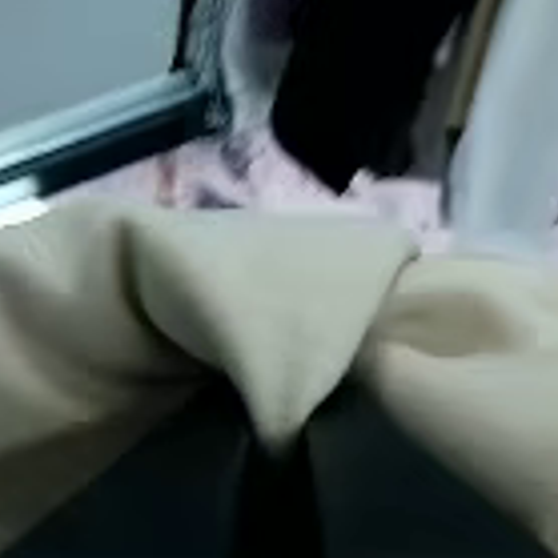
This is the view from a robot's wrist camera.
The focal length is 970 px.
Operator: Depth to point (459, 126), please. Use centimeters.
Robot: The depth is 108.1 cm.
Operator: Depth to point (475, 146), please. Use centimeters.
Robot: The depth is 105.6 cm.
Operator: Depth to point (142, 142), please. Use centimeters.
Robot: The depth is 128.3 cm.
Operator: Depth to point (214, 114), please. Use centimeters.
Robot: The depth is 132.4 cm.
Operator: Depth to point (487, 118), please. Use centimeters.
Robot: The depth is 103.3 cm.
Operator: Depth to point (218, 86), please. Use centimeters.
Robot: The depth is 131.2 cm.
